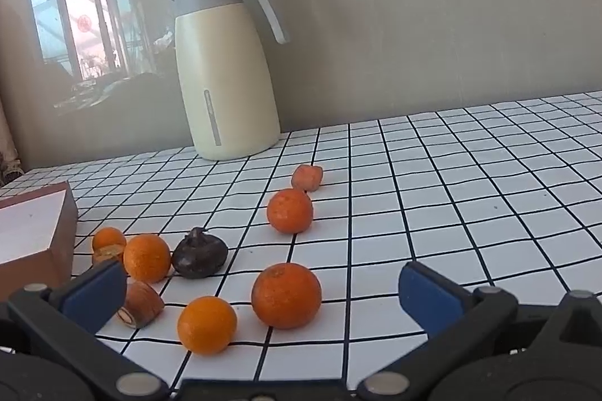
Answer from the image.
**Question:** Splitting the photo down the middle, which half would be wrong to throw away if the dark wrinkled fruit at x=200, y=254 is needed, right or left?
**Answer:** left

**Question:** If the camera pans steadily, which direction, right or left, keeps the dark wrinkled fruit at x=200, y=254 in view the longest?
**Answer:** left

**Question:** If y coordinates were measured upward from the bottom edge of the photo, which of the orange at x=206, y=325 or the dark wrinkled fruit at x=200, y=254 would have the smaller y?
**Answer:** the orange

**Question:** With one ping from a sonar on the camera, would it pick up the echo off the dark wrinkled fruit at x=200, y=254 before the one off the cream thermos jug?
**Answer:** yes

